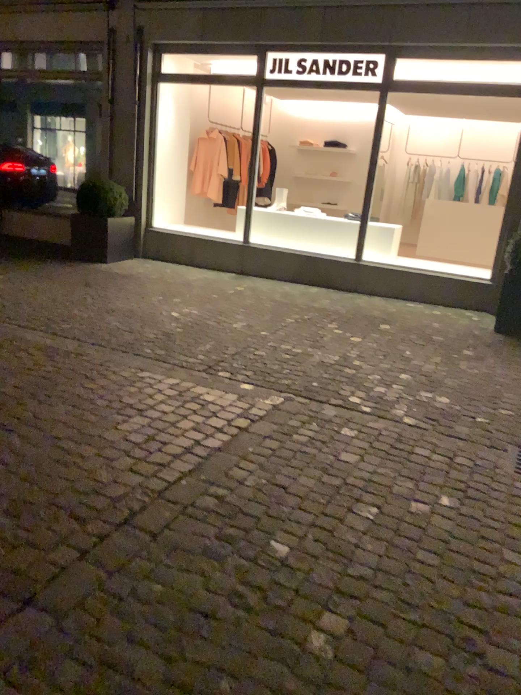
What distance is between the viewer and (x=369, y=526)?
237cm

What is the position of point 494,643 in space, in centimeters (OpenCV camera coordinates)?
(73, 94, 180)

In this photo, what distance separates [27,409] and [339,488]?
1.74m

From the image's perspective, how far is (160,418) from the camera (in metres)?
3.21

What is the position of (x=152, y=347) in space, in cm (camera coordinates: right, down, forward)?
(-82, 6, 444)

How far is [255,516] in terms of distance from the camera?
2383 millimetres

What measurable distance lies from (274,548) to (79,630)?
751 mm

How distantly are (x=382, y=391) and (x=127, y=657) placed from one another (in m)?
2.66

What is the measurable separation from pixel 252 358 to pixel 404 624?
2.71 metres

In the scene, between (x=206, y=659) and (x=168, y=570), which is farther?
(x=168, y=570)

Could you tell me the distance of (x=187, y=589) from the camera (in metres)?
1.93

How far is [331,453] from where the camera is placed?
3.00m

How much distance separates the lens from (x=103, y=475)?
258 cm

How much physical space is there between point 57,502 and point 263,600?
97 centimetres

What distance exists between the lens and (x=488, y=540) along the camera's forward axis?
2.35 metres

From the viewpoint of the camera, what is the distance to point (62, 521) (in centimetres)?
224

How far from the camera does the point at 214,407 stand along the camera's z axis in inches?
135

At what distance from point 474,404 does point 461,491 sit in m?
1.25

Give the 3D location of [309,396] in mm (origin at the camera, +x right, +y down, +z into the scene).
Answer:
(322, 365, 3748)
